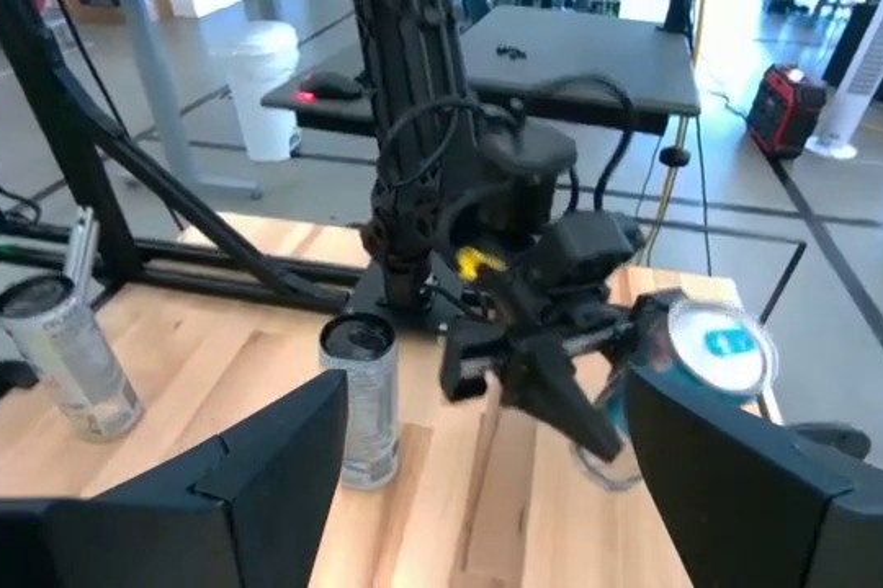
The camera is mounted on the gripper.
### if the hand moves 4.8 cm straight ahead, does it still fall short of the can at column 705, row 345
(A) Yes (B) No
A

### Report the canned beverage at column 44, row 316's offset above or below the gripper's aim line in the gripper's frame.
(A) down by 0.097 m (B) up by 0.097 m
A

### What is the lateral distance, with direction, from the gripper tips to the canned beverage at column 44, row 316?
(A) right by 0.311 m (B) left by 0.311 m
B

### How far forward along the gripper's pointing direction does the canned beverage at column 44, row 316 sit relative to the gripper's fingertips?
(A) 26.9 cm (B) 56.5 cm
A

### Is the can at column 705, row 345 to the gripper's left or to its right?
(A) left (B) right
B

